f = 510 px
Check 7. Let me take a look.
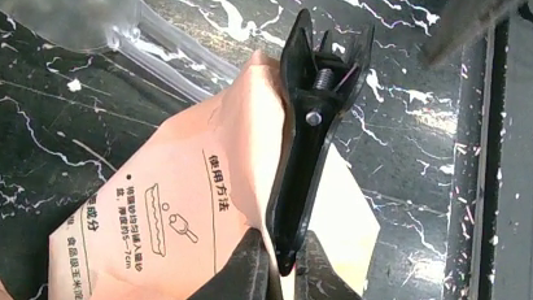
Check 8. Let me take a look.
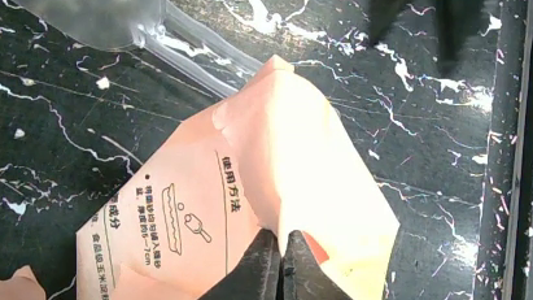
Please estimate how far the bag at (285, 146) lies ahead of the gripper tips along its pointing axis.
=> about 12mm
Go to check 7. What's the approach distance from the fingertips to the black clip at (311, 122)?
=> about 17mm
